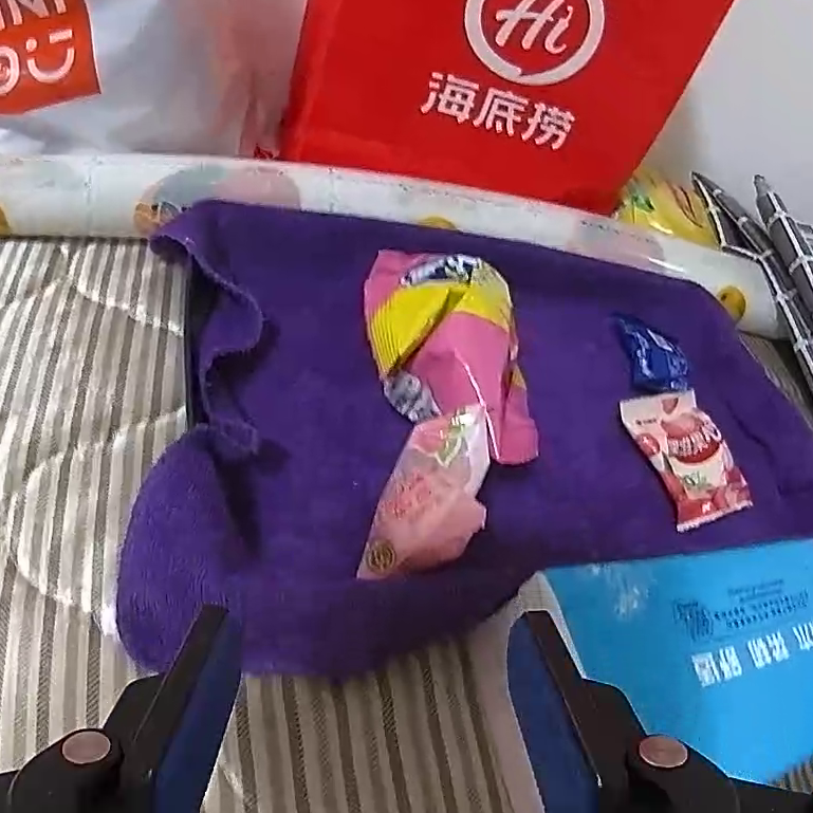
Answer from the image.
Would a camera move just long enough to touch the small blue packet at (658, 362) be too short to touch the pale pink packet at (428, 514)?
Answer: No
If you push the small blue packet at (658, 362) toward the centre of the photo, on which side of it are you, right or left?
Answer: Right
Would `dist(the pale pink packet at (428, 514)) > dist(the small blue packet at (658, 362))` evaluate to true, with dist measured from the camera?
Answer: No
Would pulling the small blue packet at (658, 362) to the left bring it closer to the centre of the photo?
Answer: Yes
